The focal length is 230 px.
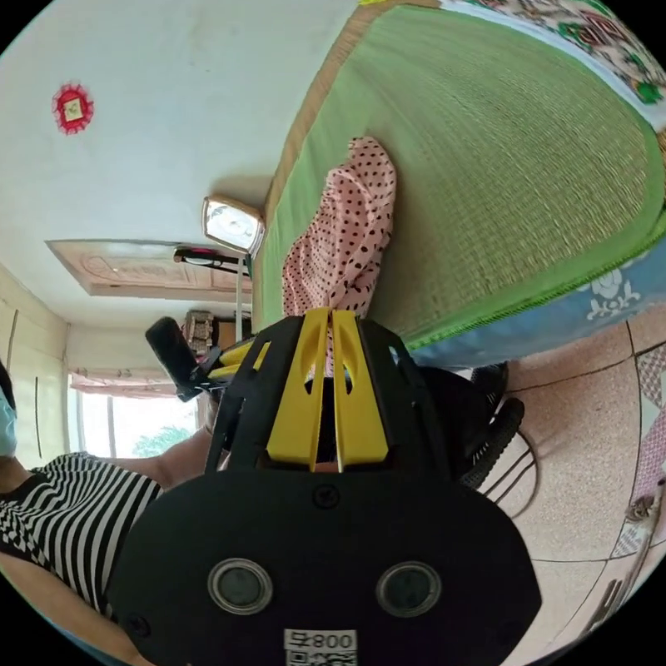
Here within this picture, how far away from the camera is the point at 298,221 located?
2.533 ft

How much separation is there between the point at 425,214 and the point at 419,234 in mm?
28

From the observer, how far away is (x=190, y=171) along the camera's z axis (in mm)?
1016

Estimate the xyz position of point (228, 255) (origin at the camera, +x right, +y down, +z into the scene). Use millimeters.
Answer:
(-896, -656, 1803)

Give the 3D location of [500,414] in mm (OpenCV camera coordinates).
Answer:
(541, 270, 619)

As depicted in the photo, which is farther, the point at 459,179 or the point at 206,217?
the point at 206,217

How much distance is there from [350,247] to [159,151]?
4.437 feet

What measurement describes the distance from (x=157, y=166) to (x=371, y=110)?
1.322m

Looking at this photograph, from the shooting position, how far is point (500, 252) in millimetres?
179

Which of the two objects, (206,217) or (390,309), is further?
(206,217)

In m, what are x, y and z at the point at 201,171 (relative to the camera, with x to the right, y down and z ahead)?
(-0.782, -0.942, 1.033)

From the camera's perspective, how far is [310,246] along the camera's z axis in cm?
64.6

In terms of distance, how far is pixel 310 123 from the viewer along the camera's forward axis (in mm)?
680

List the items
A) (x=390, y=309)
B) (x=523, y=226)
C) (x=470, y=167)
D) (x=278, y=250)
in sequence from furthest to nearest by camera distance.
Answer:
(x=278, y=250)
(x=390, y=309)
(x=470, y=167)
(x=523, y=226)

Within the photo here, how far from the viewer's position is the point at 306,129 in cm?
71.2

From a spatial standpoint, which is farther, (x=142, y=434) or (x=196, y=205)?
(x=142, y=434)

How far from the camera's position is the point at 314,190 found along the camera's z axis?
643mm

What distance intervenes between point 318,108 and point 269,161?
58.7 centimetres

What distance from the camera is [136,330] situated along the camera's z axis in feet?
10.297

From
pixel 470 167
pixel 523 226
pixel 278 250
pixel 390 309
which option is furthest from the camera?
pixel 278 250

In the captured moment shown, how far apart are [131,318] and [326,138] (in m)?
3.834

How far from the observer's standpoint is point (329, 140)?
21.51 inches

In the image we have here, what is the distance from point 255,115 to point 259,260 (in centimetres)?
89.9
